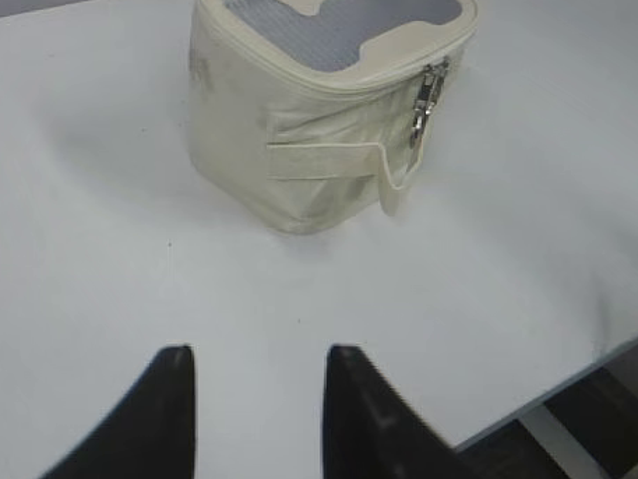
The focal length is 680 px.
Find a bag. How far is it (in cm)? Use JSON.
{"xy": [330, 42], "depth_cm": 39.9}
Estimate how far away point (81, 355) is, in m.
0.403
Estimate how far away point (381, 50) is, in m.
0.398
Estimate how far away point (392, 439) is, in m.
0.086
